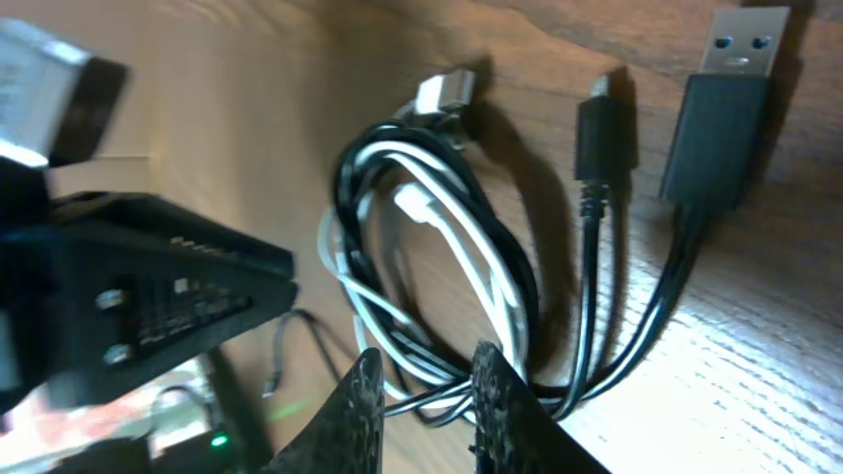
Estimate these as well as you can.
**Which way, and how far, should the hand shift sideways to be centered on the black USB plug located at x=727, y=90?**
0.063 meters to the right

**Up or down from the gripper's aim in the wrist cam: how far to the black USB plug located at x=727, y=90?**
0.062 meters up

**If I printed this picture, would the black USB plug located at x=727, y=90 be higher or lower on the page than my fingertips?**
higher

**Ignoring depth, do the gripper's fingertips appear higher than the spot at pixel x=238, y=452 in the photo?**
yes

